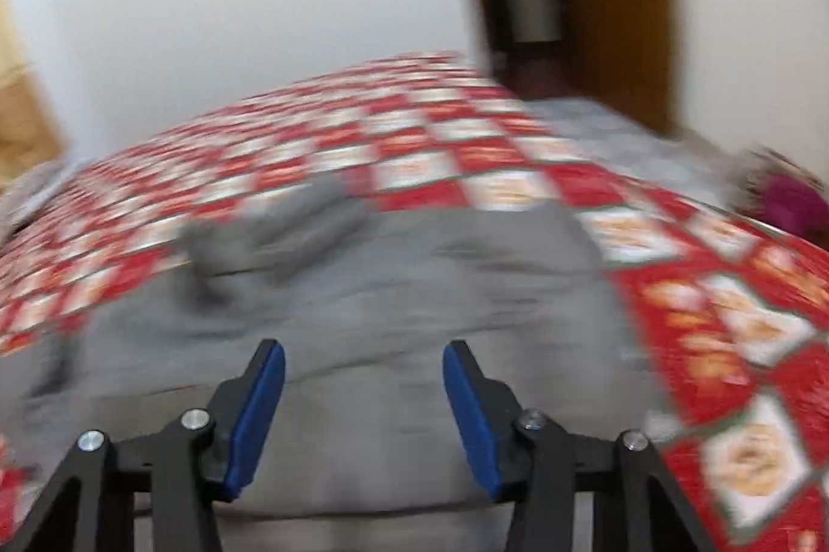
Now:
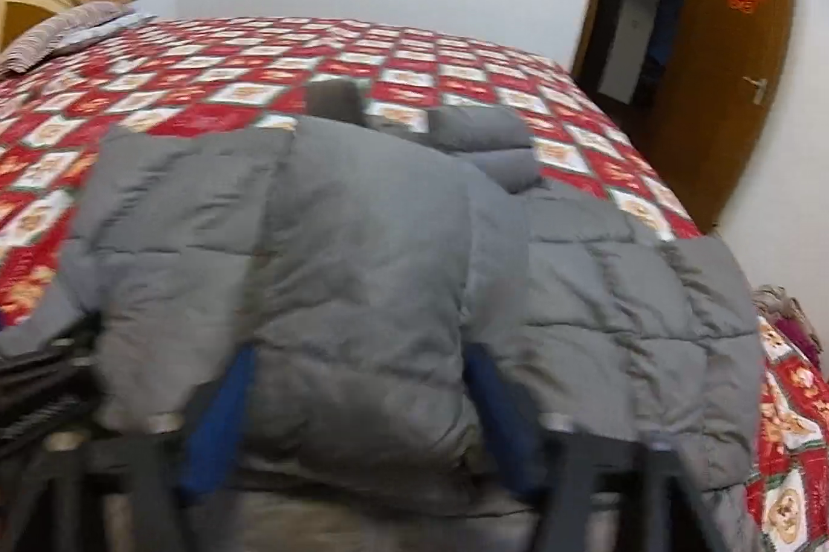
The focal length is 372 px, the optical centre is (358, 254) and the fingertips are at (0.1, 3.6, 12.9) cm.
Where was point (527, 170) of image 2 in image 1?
[339, 225]
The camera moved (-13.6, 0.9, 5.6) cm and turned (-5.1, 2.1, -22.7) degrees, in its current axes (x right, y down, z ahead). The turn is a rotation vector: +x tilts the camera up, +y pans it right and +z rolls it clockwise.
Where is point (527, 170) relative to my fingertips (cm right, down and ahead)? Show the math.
In image 1: (339, 225)
Lens distortion: too large to triangulate
Depth ≈ 27.7 cm
Right of the camera ≈ 13.8 cm
Down from the camera ≈ -6.9 cm
From the fingertips = (right, down, depth) - fingertips = (13.8, -6.9, 27.7) - (0.1, 3.6, 12.9) = (13.7, -10.5, 14.8) cm
Is that point where the fingertips would close? no
